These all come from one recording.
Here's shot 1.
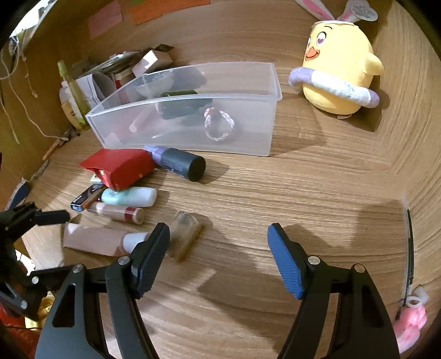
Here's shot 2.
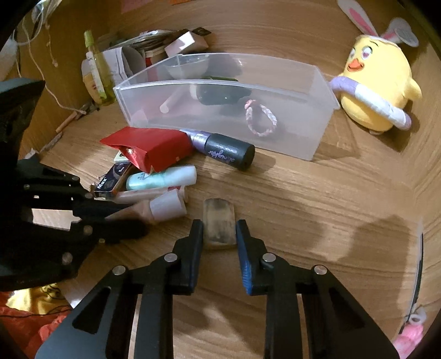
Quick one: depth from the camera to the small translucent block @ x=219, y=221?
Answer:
Roughly 123 mm
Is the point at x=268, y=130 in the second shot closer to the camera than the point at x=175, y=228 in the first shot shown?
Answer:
No
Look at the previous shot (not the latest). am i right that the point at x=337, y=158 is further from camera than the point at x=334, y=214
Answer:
Yes
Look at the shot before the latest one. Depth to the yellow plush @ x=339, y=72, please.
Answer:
Roughly 149 mm
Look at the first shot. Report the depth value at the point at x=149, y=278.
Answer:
Roughly 70 mm
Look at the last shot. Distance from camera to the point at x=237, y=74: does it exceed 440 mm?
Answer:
No
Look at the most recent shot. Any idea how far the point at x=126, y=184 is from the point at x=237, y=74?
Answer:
Roughly 252 mm
